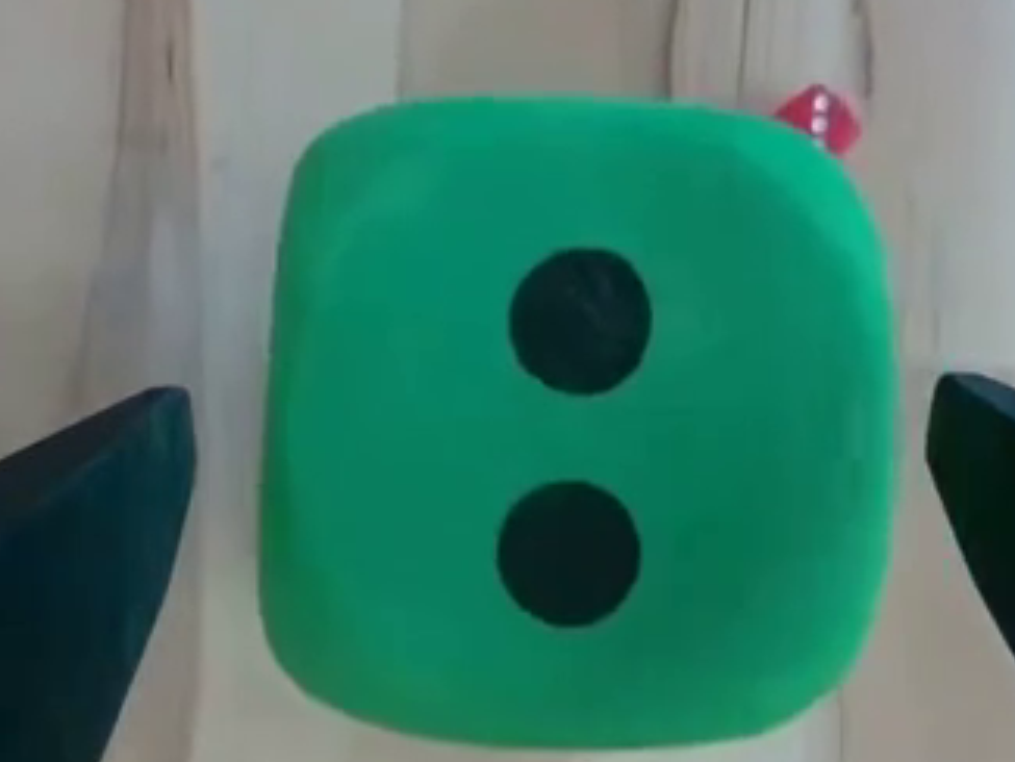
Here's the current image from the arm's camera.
estimated depth of the green die	0.120m
width of the green die in scene	0.074m
